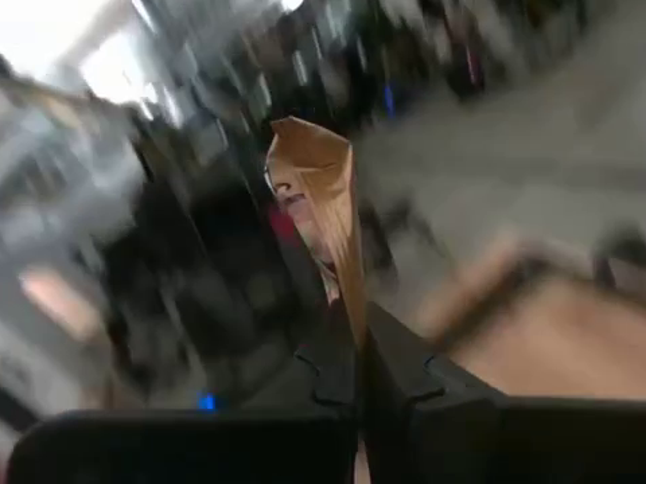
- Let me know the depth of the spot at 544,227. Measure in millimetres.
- Approx. 2298 mm.
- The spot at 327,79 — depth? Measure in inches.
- Approx. 177.7 in.
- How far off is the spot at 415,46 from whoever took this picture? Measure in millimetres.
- Approx. 4630 mm.
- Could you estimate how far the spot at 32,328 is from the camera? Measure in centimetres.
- Approx. 403.7 cm.
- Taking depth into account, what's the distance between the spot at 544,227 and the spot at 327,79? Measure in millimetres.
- Approx. 2951 mm.
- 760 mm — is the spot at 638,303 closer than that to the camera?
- Yes.
